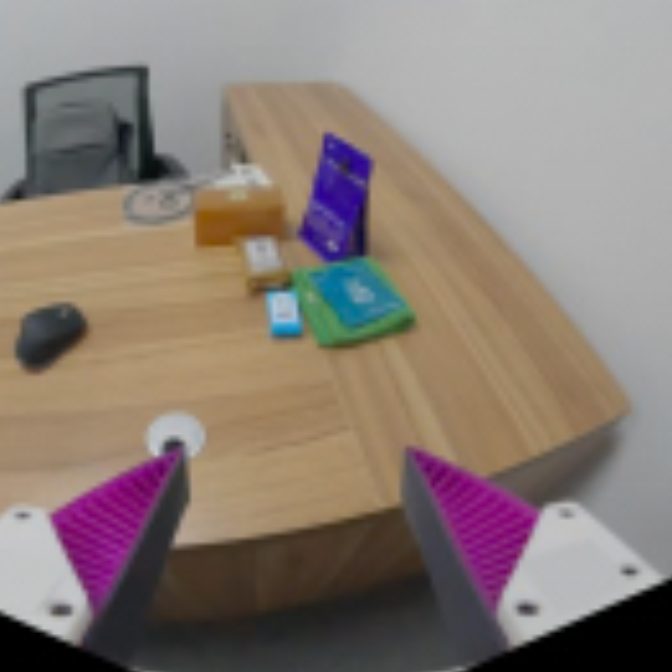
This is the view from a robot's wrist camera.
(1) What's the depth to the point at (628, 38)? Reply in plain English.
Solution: 19.1 in, roughly.
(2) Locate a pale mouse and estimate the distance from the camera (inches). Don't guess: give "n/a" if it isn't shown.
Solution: n/a
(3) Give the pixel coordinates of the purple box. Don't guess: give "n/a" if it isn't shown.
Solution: (341, 197)
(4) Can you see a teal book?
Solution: Yes
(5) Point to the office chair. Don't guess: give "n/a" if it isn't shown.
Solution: (84, 125)
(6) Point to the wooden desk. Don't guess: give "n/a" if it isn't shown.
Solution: (264, 443)
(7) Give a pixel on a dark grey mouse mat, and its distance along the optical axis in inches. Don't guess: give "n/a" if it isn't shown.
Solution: n/a
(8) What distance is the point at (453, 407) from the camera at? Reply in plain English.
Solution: Roughly 22.9 in from the viewpoint.
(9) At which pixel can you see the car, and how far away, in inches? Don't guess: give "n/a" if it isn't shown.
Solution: n/a
